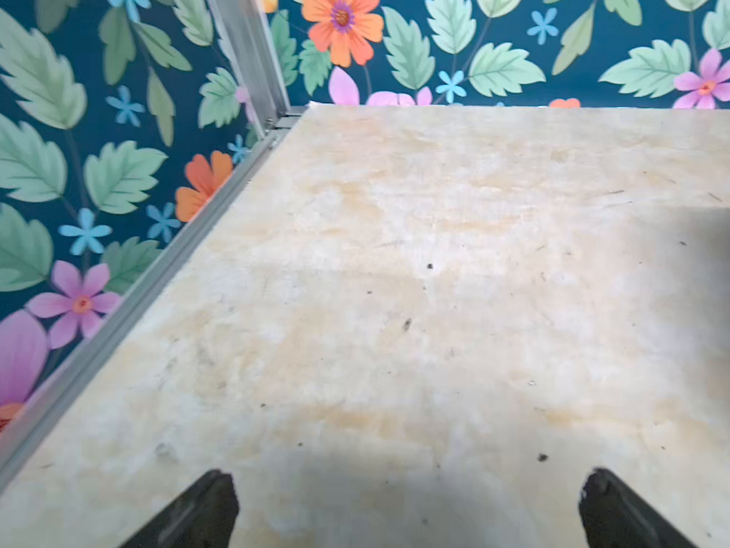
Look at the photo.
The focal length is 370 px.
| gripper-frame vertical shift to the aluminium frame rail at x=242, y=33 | Up: 5 inches. |
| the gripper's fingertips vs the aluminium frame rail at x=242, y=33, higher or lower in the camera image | Lower. |
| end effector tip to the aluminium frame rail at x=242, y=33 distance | 17 inches. |
